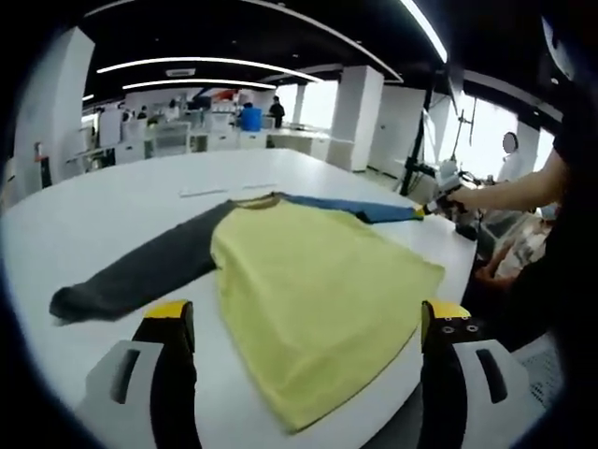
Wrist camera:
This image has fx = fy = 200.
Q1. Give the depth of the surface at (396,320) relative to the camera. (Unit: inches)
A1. approximately 8.5 inches

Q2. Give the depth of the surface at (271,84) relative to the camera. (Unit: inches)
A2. approximately 212.8 inches

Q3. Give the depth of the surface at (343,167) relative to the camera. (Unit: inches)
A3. approximately 164.3 inches

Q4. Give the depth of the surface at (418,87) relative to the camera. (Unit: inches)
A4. approximately 130.5 inches

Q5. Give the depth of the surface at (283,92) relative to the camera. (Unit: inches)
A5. approximately 219.8 inches

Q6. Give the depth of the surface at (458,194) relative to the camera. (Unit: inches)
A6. approximately 15.2 inches

